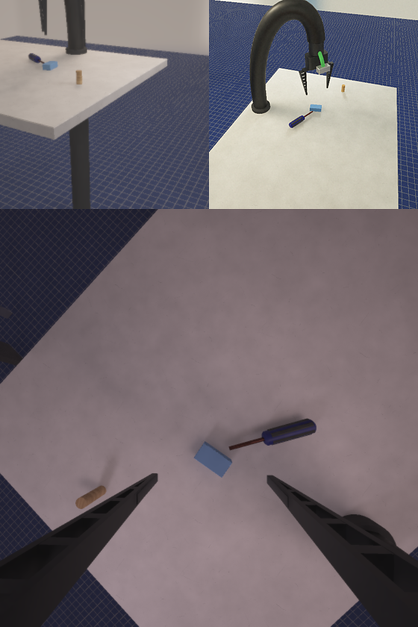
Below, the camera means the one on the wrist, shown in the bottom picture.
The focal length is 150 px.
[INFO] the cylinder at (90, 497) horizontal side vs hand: left
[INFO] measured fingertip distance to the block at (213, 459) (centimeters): 10.1
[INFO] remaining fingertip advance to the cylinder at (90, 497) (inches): 3.7
